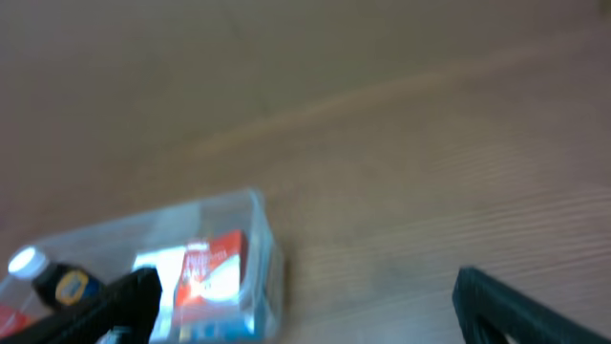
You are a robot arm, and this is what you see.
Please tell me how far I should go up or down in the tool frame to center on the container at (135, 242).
The gripper should go 17.9 centimetres down.

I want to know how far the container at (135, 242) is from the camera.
The container at (135, 242) sits about 40.0 centimetres away.

